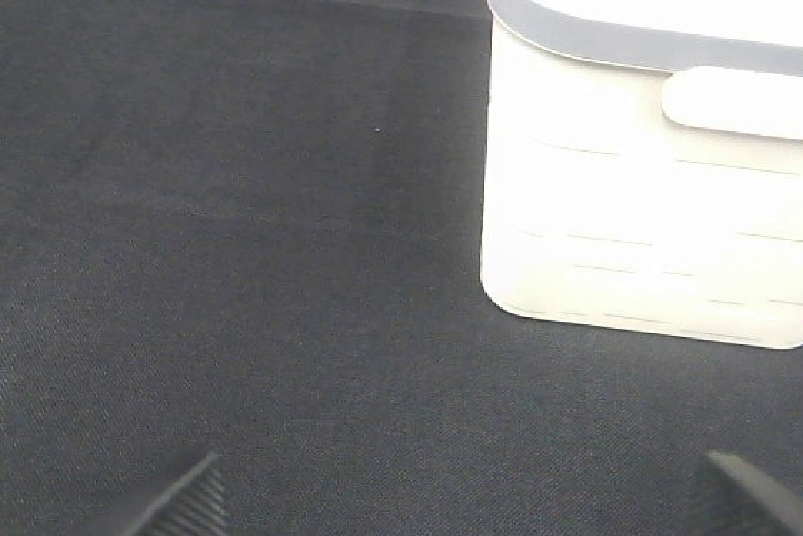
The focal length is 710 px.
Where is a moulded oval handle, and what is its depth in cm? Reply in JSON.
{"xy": [776, 105], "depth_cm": 29.2}
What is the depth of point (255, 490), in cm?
37.2
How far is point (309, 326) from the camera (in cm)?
44.0
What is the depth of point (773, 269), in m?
0.39
